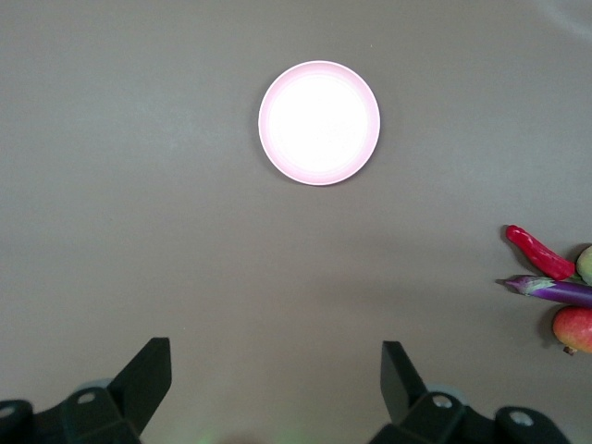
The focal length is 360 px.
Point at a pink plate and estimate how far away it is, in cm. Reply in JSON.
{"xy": [319, 116], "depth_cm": 60.4}
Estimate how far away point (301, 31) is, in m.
0.592
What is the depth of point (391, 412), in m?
0.133
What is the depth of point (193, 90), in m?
0.601
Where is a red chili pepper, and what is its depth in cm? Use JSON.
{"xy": [548, 261], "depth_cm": 61.9}
